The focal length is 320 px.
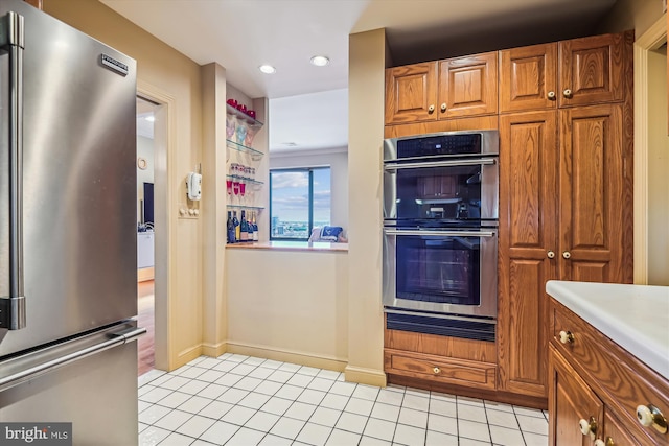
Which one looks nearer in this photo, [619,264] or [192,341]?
[619,264]

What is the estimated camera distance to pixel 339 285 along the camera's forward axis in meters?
2.47

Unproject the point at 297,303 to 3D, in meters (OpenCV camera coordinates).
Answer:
(-0.30, 0.66, 2.60)

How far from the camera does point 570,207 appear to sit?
1.86 meters

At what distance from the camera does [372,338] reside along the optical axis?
226 centimetres

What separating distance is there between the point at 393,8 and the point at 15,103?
1.96m

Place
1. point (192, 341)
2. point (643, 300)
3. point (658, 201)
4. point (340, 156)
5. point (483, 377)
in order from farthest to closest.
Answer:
point (340, 156) → point (192, 341) → point (483, 377) → point (658, 201) → point (643, 300)

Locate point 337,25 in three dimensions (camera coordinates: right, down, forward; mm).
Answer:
(18, -1346, 2160)

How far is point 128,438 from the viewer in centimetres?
125

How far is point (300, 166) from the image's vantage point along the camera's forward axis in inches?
311

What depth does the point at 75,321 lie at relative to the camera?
1059 mm

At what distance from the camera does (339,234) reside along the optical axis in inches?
274

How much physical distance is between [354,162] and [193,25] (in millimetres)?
1434

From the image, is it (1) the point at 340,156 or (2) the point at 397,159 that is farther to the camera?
(1) the point at 340,156

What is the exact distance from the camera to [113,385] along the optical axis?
1.19 m

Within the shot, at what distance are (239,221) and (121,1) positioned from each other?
184cm

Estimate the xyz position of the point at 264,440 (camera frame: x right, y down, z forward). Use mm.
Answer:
(-362, 1132, 1651)

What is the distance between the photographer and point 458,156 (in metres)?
2.01

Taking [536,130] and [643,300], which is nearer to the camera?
[643,300]

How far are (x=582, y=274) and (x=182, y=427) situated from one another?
2.44m

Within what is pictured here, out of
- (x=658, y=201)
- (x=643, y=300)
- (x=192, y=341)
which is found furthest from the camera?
(x=192, y=341)

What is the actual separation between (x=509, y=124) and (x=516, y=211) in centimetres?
54

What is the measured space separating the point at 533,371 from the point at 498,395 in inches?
11.0
